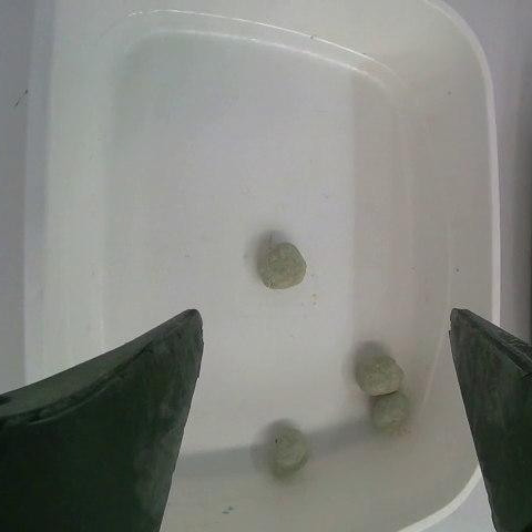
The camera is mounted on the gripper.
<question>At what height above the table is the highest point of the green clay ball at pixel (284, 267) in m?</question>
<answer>0.020 m</answer>
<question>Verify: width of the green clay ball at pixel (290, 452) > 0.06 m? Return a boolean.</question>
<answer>false</answer>
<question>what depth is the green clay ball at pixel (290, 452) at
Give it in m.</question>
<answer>0.306 m</answer>
